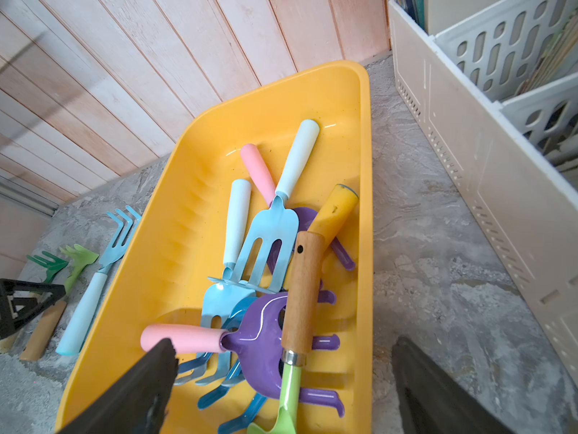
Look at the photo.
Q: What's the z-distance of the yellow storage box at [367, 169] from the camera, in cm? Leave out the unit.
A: 16.8
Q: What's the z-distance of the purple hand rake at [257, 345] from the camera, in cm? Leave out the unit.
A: 19.4
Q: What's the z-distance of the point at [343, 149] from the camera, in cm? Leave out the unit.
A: 28.0
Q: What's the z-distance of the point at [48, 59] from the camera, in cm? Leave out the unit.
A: 39.8
